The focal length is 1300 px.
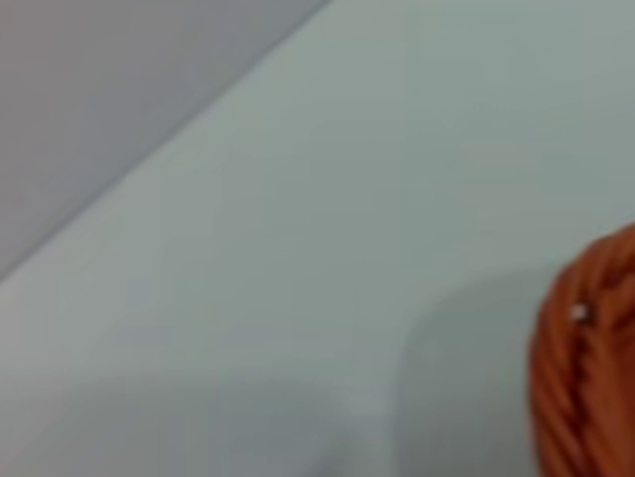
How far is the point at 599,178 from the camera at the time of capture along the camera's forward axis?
38.9 centimetres

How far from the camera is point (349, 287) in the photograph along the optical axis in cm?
38.0

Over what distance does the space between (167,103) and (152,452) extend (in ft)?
0.36

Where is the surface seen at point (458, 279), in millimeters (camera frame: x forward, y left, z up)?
(378, -41, -12)

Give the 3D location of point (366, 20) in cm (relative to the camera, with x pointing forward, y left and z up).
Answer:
(42.2, -1.6, 7.1)

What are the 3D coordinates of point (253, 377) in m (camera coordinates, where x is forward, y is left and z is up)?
(0.370, 0.018, -0.040)

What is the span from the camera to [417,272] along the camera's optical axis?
380 mm

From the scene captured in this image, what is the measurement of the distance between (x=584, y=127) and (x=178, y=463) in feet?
0.52

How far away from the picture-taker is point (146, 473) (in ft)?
1.18

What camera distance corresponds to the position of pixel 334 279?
0.38 meters

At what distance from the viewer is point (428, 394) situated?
362 millimetres

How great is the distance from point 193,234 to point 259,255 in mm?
22

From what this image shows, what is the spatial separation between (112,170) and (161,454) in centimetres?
9.2

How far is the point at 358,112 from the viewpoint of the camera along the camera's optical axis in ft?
1.34

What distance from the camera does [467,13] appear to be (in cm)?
42.1

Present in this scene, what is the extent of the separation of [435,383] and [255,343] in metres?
0.05

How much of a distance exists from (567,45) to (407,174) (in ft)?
0.23

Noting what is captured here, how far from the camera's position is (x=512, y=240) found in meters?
0.38
